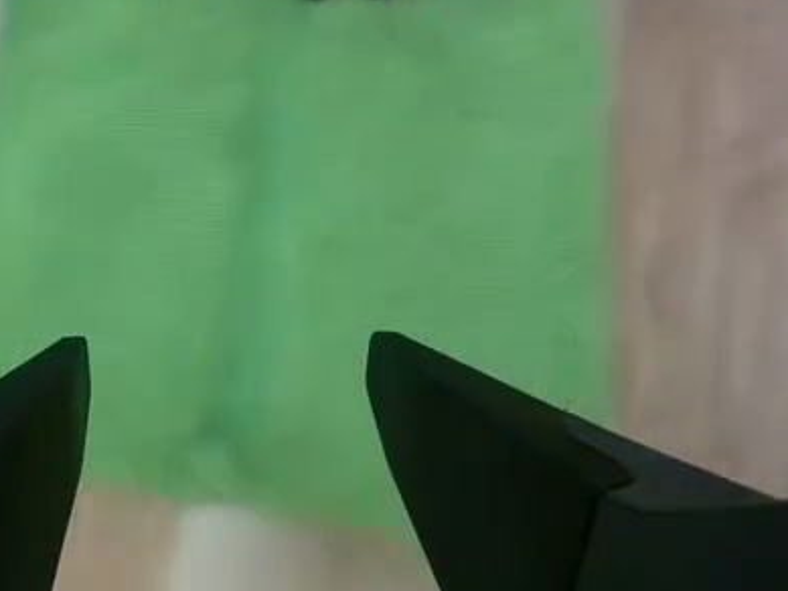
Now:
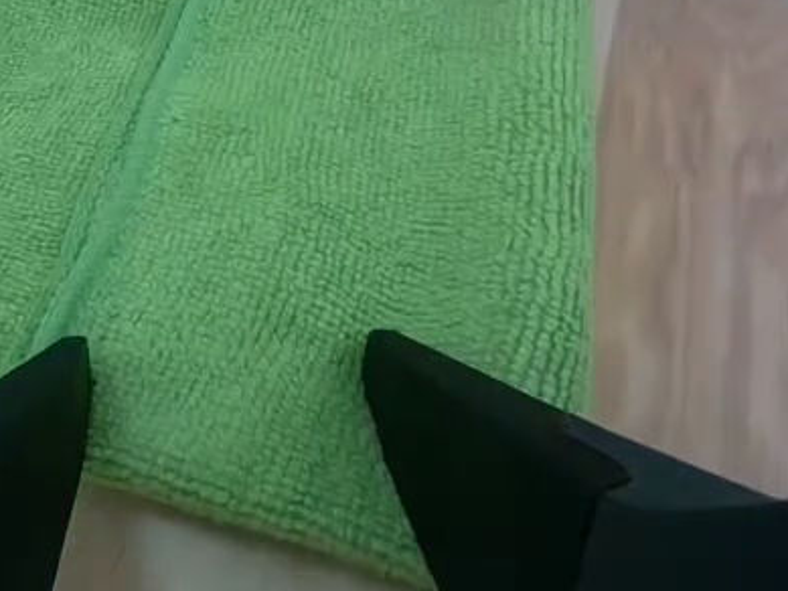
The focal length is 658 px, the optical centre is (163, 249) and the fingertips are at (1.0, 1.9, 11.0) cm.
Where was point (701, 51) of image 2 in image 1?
[705, 36]
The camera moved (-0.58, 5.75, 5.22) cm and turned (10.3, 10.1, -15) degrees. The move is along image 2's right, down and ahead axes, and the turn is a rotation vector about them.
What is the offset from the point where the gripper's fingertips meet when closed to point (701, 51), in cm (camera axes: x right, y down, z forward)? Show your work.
Same point in image 1: (705, 36)
Lens distortion: small
With the camera's turn undone = (705, 36) rotated by (-10.3, -10.1, 15) degrees = (542, 288)
Shift in y = 288 - 51 = 237 px
Pixels from centre = 288 - 249 = 39 px
Depth = (focal length · move down - pixels from centre · move ahead) / shift = (658 · 5.75 - 39 · 5.22) / 237 = (3783.5 - 203.58) / 237 = 3579.92 / 237 = 15.1 cm
Right of the camera ≈ 12.5 cm
Down from the camera ≈ -4.6 cm
From the fingertips = (right, down, depth) - fingertips = (12.5, -4.6, 15.1) - (1.0, 1.9, 11.0) = (11.5, -6.5, 4.1) cm
Between the fingers? no
